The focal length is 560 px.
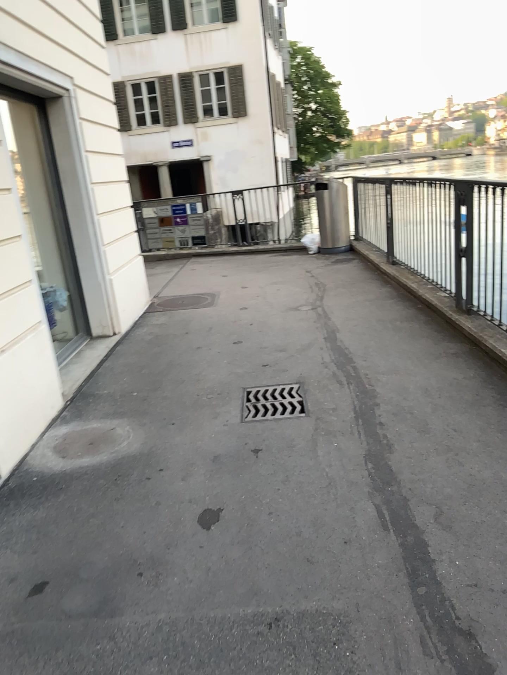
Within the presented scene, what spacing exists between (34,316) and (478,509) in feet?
8.70

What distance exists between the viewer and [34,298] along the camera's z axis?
3.44 metres

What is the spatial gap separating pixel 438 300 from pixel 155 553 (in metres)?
3.64

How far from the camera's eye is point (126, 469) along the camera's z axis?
111 inches

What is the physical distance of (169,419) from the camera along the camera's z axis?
3387 mm

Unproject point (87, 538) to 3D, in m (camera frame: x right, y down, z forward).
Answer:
(-0.68, 0.83, 2.30)

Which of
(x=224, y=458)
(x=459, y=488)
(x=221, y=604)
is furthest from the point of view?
(x=224, y=458)

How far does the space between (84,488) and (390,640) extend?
159cm

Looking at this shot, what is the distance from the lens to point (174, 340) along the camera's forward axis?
16.4 ft

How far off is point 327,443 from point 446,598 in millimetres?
1176

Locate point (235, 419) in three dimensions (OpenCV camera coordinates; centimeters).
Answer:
(-11, 49, 331)

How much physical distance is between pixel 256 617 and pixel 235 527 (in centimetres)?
50

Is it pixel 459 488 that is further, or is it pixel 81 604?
pixel 459 488

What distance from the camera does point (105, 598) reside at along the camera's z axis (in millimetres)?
1950

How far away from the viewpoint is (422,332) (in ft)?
14.7

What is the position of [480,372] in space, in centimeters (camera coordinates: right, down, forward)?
(142, 23, 354)

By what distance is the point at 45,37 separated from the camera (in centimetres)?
428

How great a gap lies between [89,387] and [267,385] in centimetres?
126

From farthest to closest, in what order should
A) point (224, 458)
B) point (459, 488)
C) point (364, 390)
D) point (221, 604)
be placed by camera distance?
point (364, 390) > point (224, 458) > point (459, 488) > point (221, 604)

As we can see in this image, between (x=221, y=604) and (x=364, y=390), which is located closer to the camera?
(x=221, y=604)

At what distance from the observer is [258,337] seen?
4.85m

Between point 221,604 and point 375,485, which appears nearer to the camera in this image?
point 221,604

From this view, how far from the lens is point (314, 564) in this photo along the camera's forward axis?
79.1 inches
